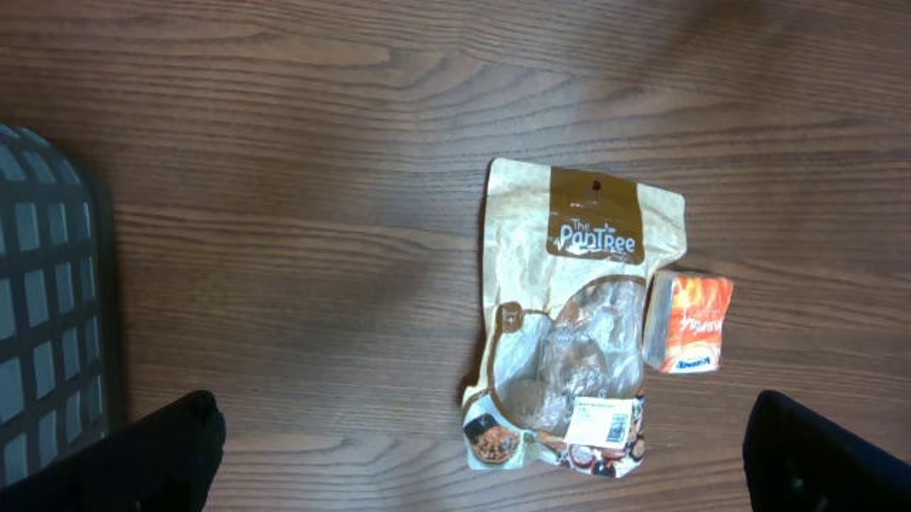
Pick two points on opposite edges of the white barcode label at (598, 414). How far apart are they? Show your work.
Physical span ≈ 3.5 cm
Edge pixels: (595, 445), (601, 398)
Span in the image = √((601 − 595)² + (445 − 398)²) = 47 px
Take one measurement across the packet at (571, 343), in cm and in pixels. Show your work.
Physical span ≈ 21.3 cm
Edge pixels: (557, 463), (591, 174)
Span in the image = √((591 − 557)² + (463 − 174)²) = 291 px
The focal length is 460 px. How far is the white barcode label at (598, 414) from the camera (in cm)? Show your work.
Depth = focal length × physical span / span in the image = 460 × 3.5 / 47 = 34.3 cm
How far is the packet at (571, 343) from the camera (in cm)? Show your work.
Depth = focal length × physical span / span in the image = 460 × 21.3 / 291 = 33.7 cm
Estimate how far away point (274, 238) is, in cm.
32.3
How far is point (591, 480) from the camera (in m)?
0.38
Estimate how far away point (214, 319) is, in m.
0.33
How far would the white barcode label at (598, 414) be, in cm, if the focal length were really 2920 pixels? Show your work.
Depth = focal length × physical span / span in the image = 2920 × 3.5 / 47 = 217.4 cm
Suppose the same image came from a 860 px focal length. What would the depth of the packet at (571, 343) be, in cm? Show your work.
Depth = focal length × physical span / span in the image = 860 × 21.3 / 291 = 62.9 cm
